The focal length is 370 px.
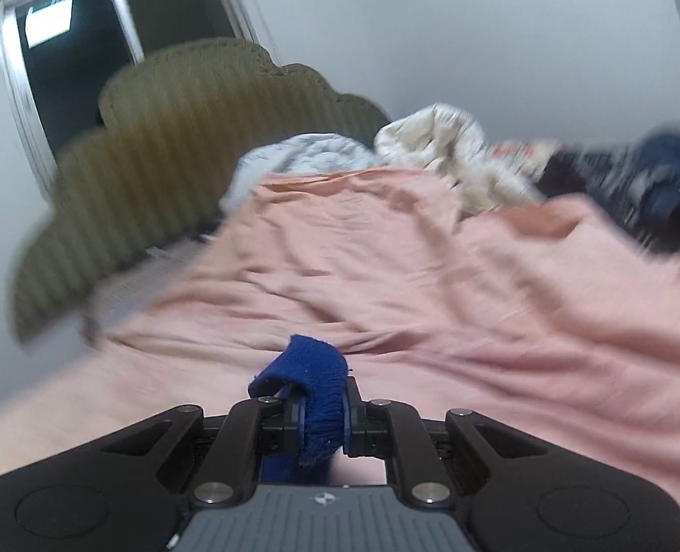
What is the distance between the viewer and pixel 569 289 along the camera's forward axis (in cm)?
26.0

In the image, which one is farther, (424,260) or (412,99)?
(412,99)

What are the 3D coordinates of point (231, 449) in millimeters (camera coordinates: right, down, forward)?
(-22, 35, 67)

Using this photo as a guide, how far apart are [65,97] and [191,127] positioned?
0.65 metres

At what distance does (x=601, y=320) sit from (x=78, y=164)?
1.54m

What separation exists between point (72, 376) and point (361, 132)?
1743 mm

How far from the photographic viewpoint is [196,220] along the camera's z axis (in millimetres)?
1444

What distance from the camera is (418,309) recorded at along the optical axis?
13.63 inches

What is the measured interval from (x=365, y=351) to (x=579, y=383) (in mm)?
192

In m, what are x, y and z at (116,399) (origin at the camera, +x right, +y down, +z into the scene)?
(-0.315, 0.170, 0.434)

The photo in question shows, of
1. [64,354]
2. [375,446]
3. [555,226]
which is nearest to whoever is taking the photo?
[375,446]

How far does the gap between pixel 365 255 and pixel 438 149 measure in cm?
26.4

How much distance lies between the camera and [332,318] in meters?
0.39

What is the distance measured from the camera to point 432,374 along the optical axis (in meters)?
0.28

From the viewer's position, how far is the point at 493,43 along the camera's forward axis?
133.1cm

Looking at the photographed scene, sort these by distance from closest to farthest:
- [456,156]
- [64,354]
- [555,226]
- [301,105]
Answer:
[555,226] < [456,156] < [64,354] < [301,105]

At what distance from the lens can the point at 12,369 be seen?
1.04 m

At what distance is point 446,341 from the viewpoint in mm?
295

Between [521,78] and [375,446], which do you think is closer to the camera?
[375,446]

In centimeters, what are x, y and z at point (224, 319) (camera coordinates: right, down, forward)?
(-15.4, 5.7, 47.5)

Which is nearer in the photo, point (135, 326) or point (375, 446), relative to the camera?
point (375, 446)

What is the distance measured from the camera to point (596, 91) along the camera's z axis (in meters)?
1.11

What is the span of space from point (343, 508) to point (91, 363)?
2.342ft
